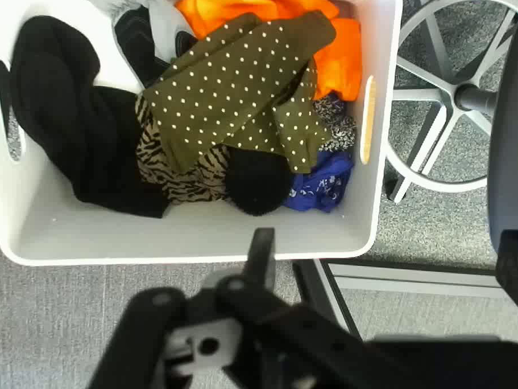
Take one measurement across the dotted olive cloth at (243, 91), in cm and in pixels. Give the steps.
Physical size: about 17.9 cm
Edges: (144, 91), (314, 92)
Size in pixels = sqrt((314 - 144)^2 + (92 - 91)^2) = 170 px
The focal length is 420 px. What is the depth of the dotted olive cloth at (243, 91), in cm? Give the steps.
Distance from the camera = focal length * physical size / size in pixels = 420 * 17.9 / 170 = 44.2 cm
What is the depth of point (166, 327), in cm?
9.7
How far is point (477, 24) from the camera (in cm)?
124.1
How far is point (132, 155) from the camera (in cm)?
50.9
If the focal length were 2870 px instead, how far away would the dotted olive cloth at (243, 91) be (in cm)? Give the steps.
Distance from the camera = focal length * physical size / size in pixels = 2870 * 17.9 / 170 = 302.2 cm
